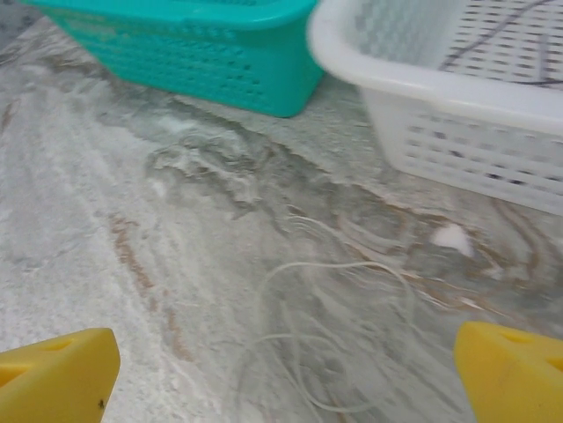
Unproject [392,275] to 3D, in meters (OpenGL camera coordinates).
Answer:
(0.062, -0.036, -0.192)

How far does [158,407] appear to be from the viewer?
0.179m

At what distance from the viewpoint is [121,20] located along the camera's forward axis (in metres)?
0.197

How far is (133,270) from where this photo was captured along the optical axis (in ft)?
0.732

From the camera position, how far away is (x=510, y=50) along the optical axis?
25.3cm

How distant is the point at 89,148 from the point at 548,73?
1.167ft

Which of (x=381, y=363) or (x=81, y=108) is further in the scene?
(x=81, y=108)

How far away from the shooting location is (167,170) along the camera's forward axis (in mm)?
262

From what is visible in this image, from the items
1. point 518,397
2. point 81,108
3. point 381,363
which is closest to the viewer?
point 518,397

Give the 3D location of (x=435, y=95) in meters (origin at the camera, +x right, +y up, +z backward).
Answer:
(0.052, 0.039, -0.116)

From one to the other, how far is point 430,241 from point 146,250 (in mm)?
180

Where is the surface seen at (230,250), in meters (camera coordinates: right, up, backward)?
(-0.033, -0.025, -0.218)

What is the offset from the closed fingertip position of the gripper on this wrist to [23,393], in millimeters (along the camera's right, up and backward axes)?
(-49, 2, 31)

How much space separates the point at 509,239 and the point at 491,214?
17 mm

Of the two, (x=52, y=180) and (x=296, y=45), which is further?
(x=52, y=180)

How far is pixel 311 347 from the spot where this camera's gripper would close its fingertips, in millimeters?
96

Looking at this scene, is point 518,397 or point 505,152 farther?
point 505,152

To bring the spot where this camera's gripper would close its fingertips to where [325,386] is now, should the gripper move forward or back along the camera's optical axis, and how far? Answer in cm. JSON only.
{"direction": "forward", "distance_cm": 7.7}

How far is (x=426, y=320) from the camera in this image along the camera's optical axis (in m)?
0.178

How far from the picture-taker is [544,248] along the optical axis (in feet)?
0.608

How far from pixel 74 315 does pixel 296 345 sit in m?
0.142

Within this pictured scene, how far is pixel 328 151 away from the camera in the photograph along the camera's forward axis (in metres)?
0.244

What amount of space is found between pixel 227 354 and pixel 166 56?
0.200m

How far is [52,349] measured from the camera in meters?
0.078

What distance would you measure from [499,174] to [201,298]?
0.176 m

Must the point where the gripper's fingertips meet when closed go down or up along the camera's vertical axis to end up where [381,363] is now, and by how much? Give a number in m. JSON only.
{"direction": "down", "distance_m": 0.040}

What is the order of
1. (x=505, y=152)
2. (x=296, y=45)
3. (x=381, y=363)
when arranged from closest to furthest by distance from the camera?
(x=505, y=152)
(x=381, y=363)
(x=296, y=45)
